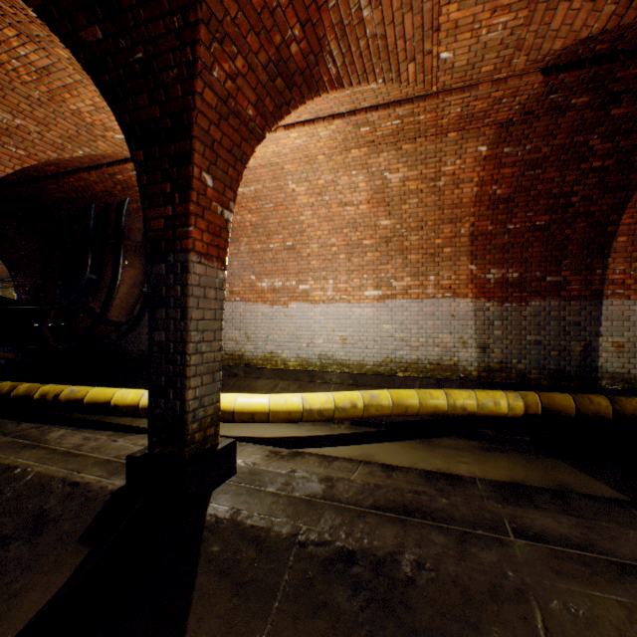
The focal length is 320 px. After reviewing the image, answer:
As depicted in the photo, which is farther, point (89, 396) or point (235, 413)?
point (89, 396)

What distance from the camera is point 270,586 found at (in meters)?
1.77

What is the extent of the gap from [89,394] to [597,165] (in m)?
8.83

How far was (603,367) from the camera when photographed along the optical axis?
5695 millimetres

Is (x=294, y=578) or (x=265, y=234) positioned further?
(x=265, y=234)

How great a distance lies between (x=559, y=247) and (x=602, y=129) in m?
1.89

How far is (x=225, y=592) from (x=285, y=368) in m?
5.99

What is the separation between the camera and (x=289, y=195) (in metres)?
6.69

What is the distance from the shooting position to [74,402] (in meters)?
4.97

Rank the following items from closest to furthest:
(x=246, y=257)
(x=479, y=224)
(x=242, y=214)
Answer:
(x=479, y=224)
(x=242, y=214)
(x=246, y=257)

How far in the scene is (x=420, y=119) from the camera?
456 cm

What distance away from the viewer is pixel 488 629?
1.48 meters

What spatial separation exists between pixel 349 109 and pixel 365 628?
5.39 meters

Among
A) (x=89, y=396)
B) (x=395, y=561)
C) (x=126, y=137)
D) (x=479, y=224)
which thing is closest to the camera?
(x=395, y=561)

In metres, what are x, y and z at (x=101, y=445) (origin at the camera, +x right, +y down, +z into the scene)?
(-2.32, 1.35, 3.39)

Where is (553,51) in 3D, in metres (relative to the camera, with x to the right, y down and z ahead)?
(2.53, -2.88, 3.43)

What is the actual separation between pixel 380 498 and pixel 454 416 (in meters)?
3.82

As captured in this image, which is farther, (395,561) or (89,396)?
(89,396)

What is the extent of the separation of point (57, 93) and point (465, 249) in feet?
22.8

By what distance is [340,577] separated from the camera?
175cm

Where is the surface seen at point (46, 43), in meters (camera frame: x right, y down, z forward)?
(-2.96, -2.99, 3.46)

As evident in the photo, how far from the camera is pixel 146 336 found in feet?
30.1

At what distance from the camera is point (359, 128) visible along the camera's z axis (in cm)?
479
